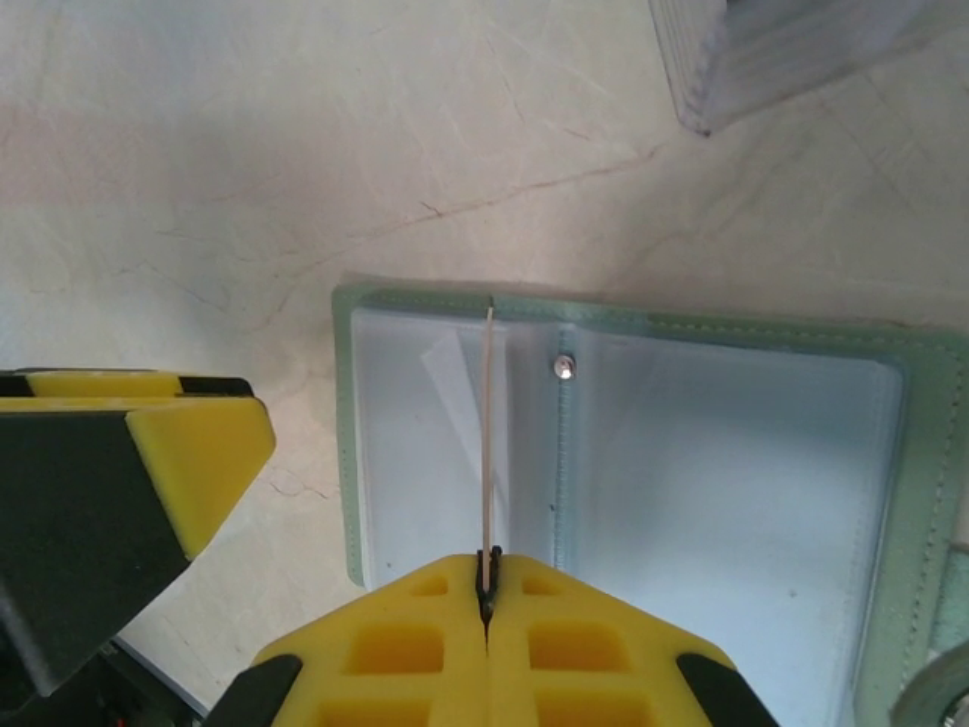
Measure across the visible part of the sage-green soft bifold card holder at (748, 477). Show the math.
Real size ~ 17.0 cm
Opposite edges: (342, 486), (952, 536)
Size in the image = sqrt((952 - 342)**2 + (536 - 486)**2) = 612 px
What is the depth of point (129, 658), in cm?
36.5
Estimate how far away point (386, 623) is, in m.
0.071
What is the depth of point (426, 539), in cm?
19.2
